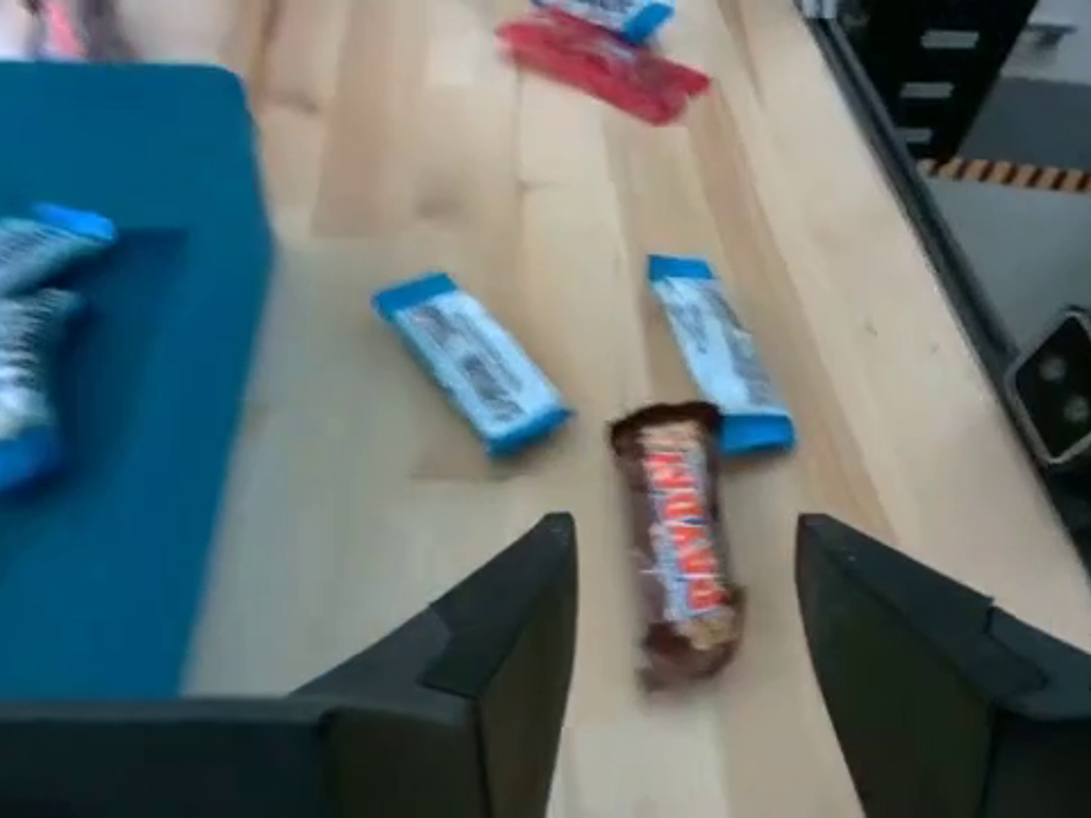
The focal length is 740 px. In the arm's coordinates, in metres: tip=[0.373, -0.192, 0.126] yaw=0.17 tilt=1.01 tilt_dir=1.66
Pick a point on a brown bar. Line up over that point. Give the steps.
Brown bar: pixel (678, 541)
Going straight down, the gripper lands at: (603, 752)
Error right in the picture ≈ 0.018 m
Error up in the picture ≈ 0.052 m
Picture right, in the arm's axes = (cos(yaw), sin(yaw)) = (cos(0.17), sin(0.17)) = (0.986, 0.169)
Picture up, in the arm's axes = (-sin(yaw), cos(yaw)) = (-0.169, 0.986)
Move = error right · picture right + error up · picture up = 0.018 · (0.986, 0.169) + 0.052 · (-0.169, 0.986) = (0.009, 0.054) m
New position = tip + move = (0.373, -0.192) + (0.009, 0.054) = (0.382, -0.138) m
Distance to move = √(0.009² + 0.054²) = 0.055 m
Lined up before moving (within 0.02 m)? 0.055 ≥ 0.02, so no
